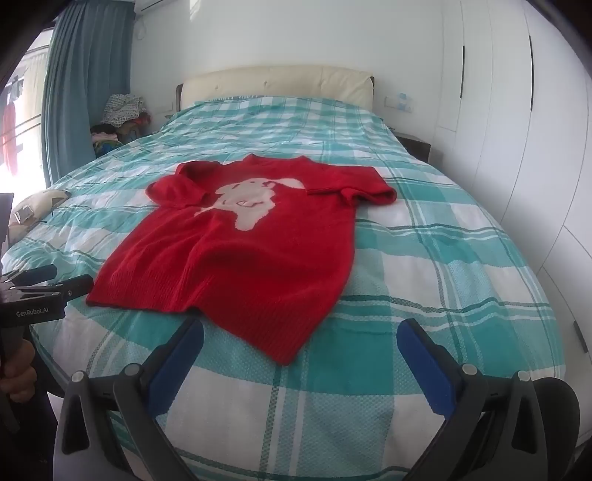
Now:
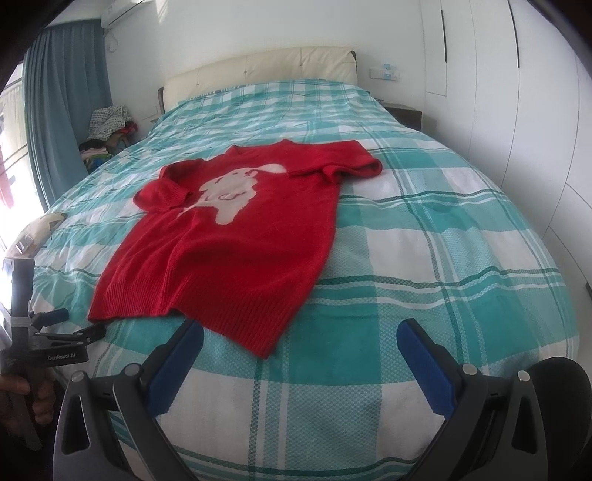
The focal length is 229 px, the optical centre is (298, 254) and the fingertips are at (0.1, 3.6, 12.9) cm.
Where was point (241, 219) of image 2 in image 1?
[261, 229]
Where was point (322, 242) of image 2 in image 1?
[342, 261]
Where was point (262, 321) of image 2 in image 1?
[285, 330]
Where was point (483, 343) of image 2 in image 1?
[481, 364]
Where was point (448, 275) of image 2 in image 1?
[452, 302]
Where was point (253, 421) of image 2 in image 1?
[268, 427]
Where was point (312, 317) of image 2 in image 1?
[331, 330]
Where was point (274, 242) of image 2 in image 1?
[295, 255]
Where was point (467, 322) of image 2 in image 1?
[468, 345]
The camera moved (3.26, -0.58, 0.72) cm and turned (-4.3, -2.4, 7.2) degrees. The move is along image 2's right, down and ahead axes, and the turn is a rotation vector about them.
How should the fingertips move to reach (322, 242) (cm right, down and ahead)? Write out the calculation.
Same point in image 1: (342, 261)
Lens distortion: small
Corrected for the turn = (342, 261) rotated by (4.3, 2.4, -7.2) degrees = (352, 238)
Disparity in x = 352 - 322 = 30 px
Pixels from centre = 352 - 298 = 54 px
Depth = (focal length × move right - pixels from centre × move ahead) / disparity = (229 × 3.26 - 54 × 0.72) / 30 = (746.54 - 38.88) / 30 = 707.66 / 30 = 23.6 cm
Right of the camera = (x - centre x) × depth / focal length = (322 - 298) × 23.6 / 229 = 2.5 cm
Down from the camera = (y - centre y) × depth / focal length = (242 - 254) × 23.6 / 229 = -1.2 cm
From the fingertips = (right, down, depth) - fingertips = (2.5, -1.2, 23.6) - (0.1, 3.6, 12.9) = (2.4, -4.8, 10.7) cm
Between the fingers? no
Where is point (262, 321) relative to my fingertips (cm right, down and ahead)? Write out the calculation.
Same point in image 1: (285, 330)
Lens distortion: small
Corrected for the turn = (285, 330) rotated by (4.3, 2.4, -7.2) degrees = (303, 312)
Disparity in x = 303 - 262 = 41 px
Pixels from centre = 303 - 298 = 5 px
Depth = (focal length × move right - pixels from centre × move ahead) / disparity = (229 × 3.26 - 5 × 0.72) / 41 = (746.54 - 3.6) / 41 = 742.94 / 41 = 18.1 cm
Right of the camera ≈ -2.9 cm
Down from the camera ≈ 5.5 cm
From the fingertips = (right, down, depth) - fingertips = (-2.9, 5.5, 18.1) - (0.1, 3.6, 12.9) = (-3.0, 1.9, 5.2) cm
Between the fingers? no
